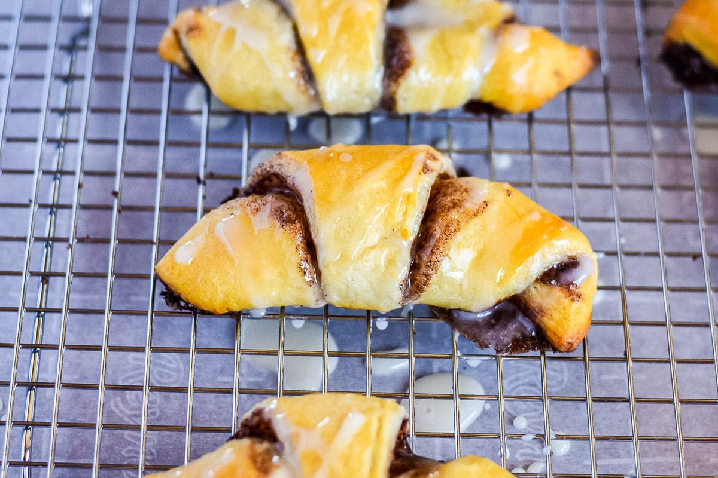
(1) Need to know how long the cinnamon crescent roll seen at (390, 248) is before moving on.
[A] 173 millimetres
[B] 71 millimetres
[C] 111 millimetres
[D] 269 millimetres
Solution: [C]
(2) Would the cinnamon crescent roll seen at (390, 248) make it through a 20 millimetres-wide passage?
[A] Yes
[B] No
Solution: [B]
